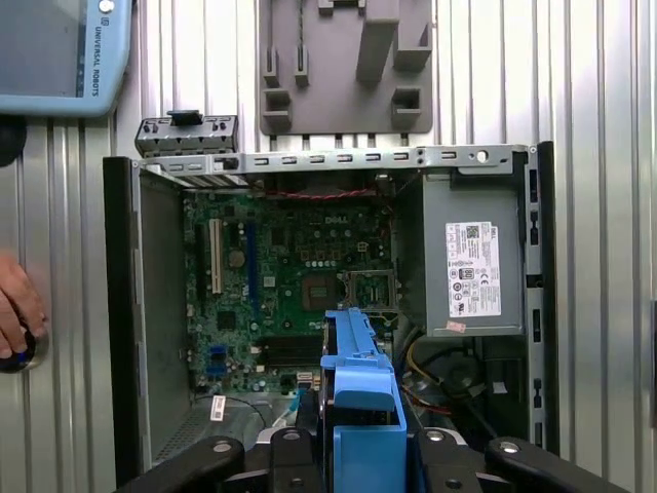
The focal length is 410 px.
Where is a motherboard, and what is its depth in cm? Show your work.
Position in the image: (272, 262)
Endpoints: (187, 293), (396, 293)
Size in the image = 396 − 187 = 209 px
True size ≈ 24.3 cm
Depth = focal length × true size ÷ size in the image = 410 × 24.3 ÷ 209 = 47.7 cm
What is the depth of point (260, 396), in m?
0.482
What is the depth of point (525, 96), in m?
0.489
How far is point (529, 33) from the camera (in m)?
0.489
